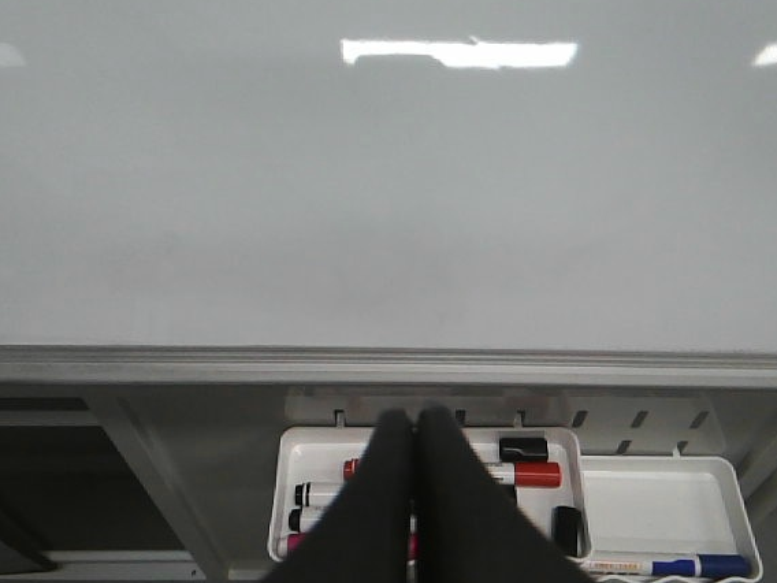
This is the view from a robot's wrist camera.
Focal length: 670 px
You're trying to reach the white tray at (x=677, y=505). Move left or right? Right
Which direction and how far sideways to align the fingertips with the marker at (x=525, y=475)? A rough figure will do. 7 cm to the right
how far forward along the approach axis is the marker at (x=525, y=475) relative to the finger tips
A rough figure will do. 27 cm
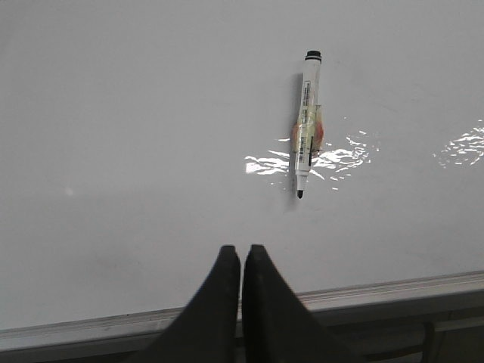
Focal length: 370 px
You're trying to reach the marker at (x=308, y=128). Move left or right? Right
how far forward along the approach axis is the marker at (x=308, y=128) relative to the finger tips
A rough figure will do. 23 cm
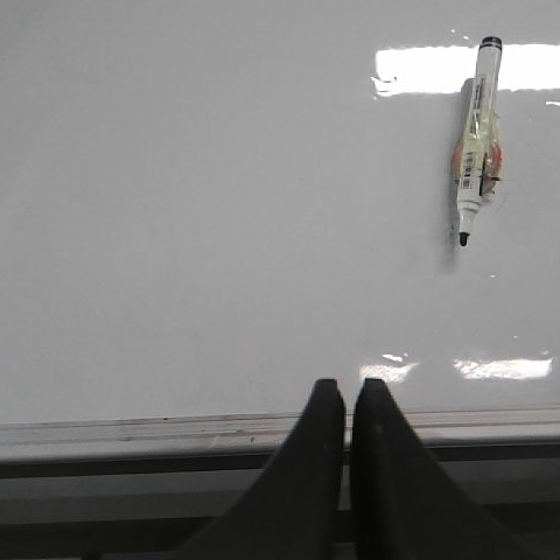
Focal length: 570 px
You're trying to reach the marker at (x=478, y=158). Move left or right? Right
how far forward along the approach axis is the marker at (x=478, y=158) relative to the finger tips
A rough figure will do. 24 cm
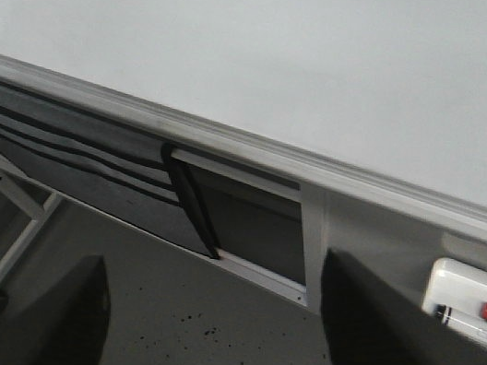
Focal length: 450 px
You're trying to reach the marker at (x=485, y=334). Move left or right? Right
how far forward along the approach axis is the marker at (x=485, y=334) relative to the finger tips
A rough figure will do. 17 cm
